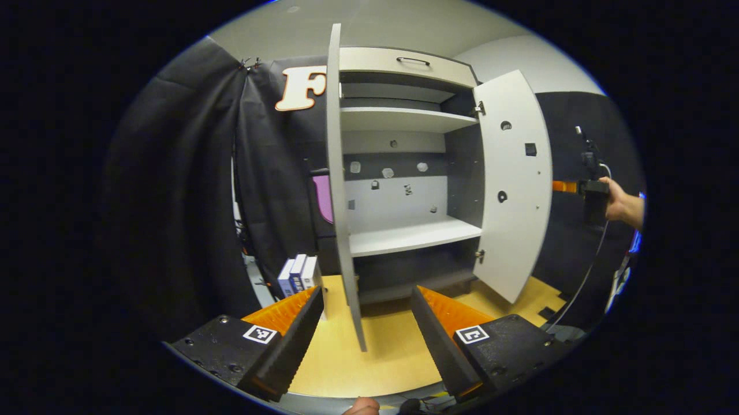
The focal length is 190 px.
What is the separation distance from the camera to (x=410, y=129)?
2.236ft

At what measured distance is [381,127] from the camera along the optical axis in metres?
0.651

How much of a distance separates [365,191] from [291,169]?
343 mm

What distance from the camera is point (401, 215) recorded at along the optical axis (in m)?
0.815

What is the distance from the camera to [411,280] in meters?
0.628

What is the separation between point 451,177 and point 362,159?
40.4cm

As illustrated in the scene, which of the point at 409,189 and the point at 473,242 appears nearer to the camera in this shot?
the point at 473,242

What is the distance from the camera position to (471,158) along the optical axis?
59.5cm

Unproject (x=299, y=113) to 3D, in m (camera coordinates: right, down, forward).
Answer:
(-0.308, -0.487, 0.672)

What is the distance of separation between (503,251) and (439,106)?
0.757 metres

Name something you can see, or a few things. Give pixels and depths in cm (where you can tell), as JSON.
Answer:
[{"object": "worktop", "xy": [369, 357]}, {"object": "cabinet", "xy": [404, 173], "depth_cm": 76.7}]

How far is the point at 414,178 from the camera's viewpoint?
0.779 meters

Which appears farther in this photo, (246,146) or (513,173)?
(246,146)

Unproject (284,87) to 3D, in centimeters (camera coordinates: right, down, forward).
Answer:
(-40.0, -66.2, 61.5)

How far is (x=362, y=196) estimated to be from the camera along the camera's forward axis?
2.518 ft

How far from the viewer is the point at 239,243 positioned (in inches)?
25.67

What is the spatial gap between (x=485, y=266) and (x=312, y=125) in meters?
0.936

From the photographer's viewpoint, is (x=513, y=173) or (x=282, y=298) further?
(x=282, y=298)
